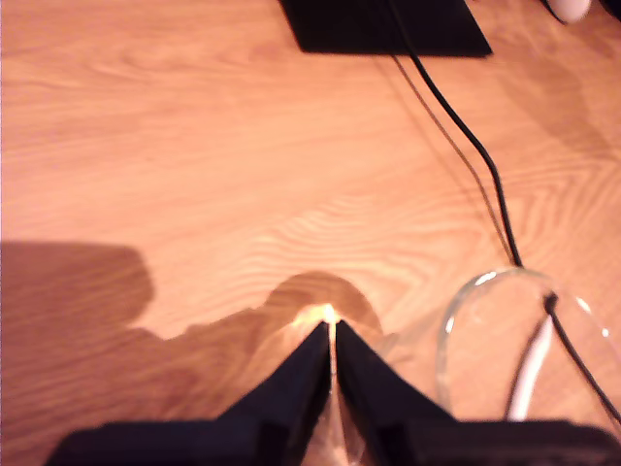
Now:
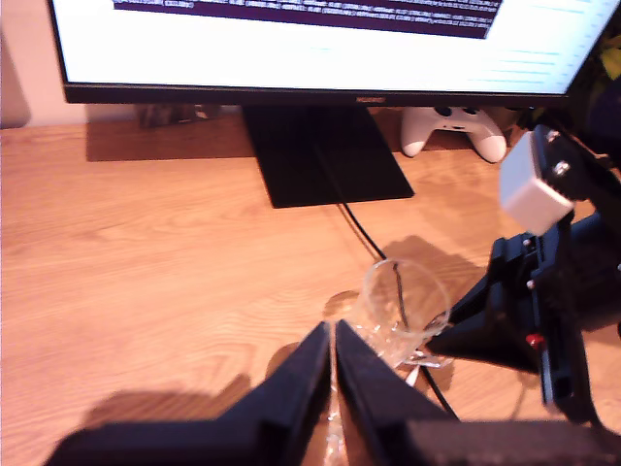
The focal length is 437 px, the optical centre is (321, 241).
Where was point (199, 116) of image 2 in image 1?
out of view
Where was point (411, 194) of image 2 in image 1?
[488, 54]
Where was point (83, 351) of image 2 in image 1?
out of view
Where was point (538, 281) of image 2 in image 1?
out of view
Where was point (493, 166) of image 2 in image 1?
[566, 28]
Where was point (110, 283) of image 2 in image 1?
[18, 174]
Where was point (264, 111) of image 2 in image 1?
out of view
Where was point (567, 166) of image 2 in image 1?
out of view
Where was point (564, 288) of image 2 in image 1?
out of view
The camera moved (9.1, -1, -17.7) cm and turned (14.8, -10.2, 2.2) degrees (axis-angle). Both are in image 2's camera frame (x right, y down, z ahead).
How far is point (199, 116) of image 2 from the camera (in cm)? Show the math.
In image 1: out of view, so can't triangulate
Depth by eye ≈ 55.2 cm
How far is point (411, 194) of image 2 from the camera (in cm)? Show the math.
In image 1: (488, 54)
Lens distortion: small
Without the rotation = (488, 54) rotated by (-14.8, 10.2, -2.2) degrees = (562, 159)
Shift in x = 562 - 411 = 151 px
Pixels from centre = 562 - 321 = 241 px
Depth = (focal length * move right - pixels from centre * move ahead) / shift = (437 * 9.1 - 241 * (-17.7)) / 151 = (3976.7 - (-4265.7)) / 151 = 8242.4 / 151 = 54.6 cm
